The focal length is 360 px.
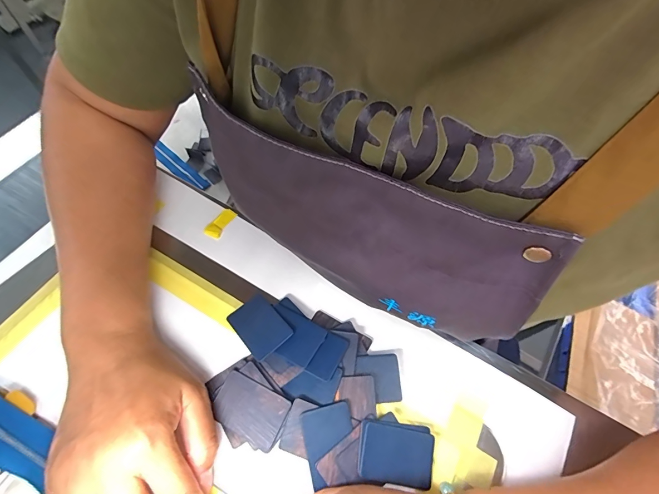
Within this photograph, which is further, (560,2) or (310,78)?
(310,78)

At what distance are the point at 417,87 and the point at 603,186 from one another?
0.308ft

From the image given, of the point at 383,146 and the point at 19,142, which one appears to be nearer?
the point at 383,146

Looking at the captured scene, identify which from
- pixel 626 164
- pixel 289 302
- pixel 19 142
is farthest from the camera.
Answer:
pixel 19 142

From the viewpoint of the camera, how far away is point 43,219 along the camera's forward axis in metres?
0.335

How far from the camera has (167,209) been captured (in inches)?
13.89

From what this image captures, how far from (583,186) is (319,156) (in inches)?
4.93

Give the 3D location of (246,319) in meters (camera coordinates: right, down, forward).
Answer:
(-0.069, 0.059, 0.296)

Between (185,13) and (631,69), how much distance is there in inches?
9.24

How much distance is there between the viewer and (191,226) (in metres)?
0.345

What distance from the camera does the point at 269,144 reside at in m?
0.198

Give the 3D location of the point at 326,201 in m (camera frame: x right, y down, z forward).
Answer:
(-0.001, -0.026, 0.208)

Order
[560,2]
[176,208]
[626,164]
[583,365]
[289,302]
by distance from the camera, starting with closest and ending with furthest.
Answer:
[560,2]
[626,164]
[289,302]
[176,208]
[583,365]

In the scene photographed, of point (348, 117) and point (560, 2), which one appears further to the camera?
point (348, 117)

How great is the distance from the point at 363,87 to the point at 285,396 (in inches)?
8.52

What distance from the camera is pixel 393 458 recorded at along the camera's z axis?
252mm

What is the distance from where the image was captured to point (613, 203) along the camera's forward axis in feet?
0.530

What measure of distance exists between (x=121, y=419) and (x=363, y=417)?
0.155 m

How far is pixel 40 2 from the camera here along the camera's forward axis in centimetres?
188.2

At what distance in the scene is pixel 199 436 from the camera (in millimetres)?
229

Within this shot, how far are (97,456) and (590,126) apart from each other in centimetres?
29.1

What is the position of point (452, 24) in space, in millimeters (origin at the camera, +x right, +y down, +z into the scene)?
(50, -91, 146)

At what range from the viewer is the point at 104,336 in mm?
243
